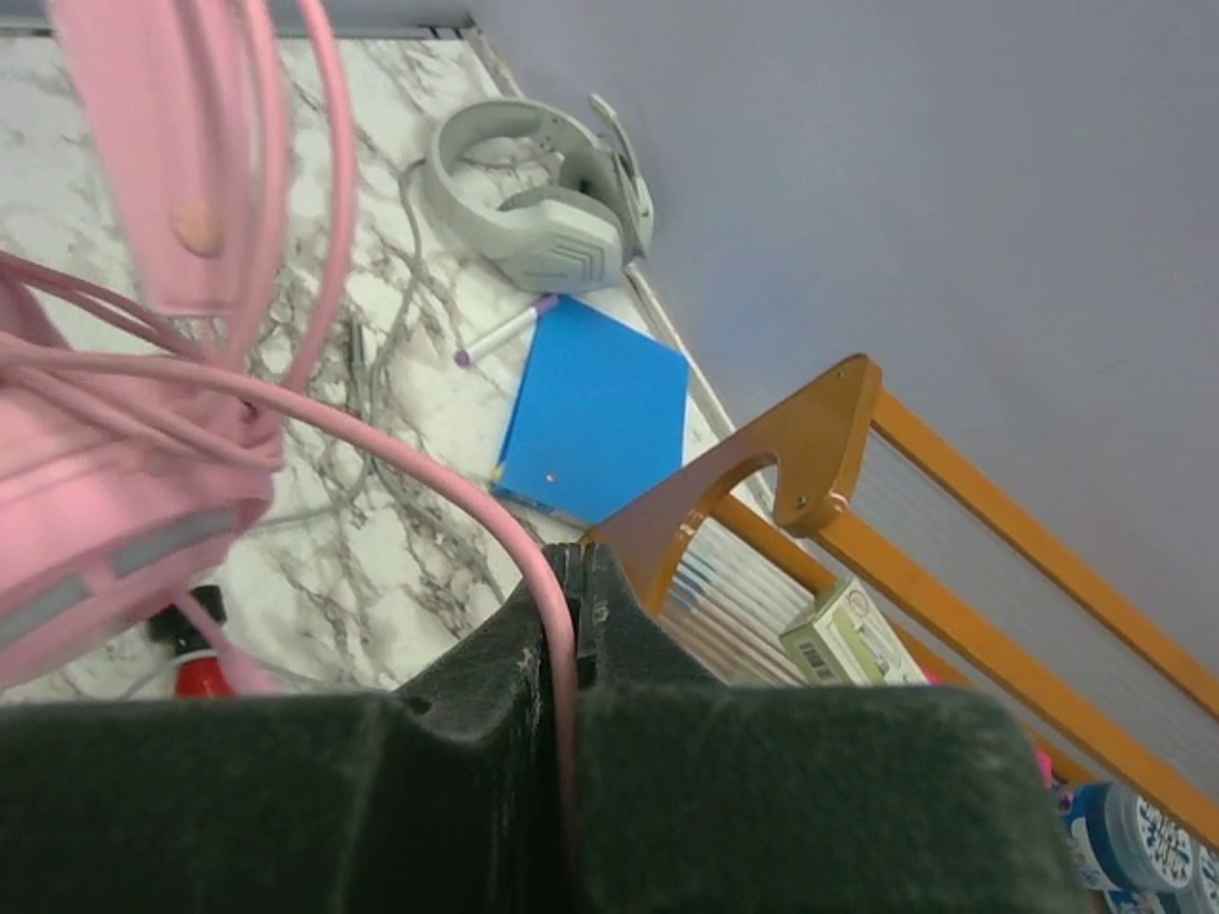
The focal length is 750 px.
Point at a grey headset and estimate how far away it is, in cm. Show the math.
Position in the image: (564, 237)
Endpoints: (427, 200), (648, 191)
Apparent size = √((648 - 427)² + (200 - 191)²) = 221 px
True size ≈ 19.5 cm
Depth = focal length × true size / apparent size = 750 × 19.5 / 221 = 66.2 cm
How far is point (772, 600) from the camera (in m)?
0.50
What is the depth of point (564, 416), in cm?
63.2
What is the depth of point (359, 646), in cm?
48.6
